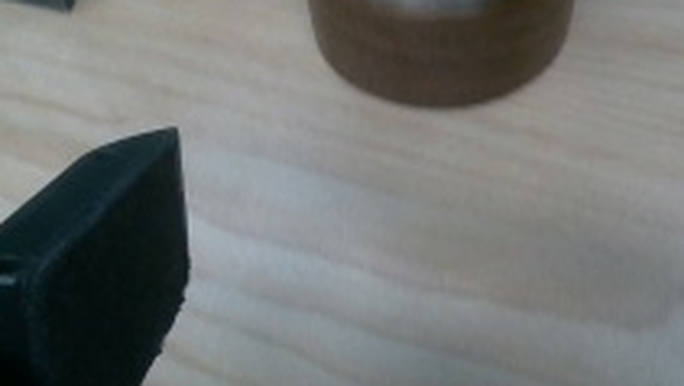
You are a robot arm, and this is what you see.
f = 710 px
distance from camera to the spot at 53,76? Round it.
0.18 m
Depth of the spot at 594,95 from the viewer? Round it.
0.16 m
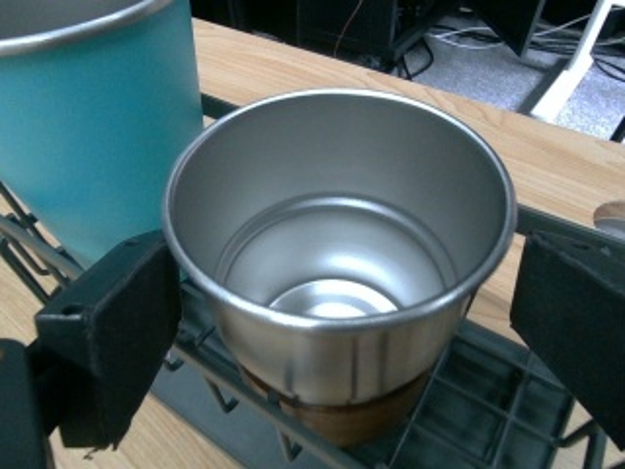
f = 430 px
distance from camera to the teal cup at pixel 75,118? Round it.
0.11 m
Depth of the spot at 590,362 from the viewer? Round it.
0.07 m
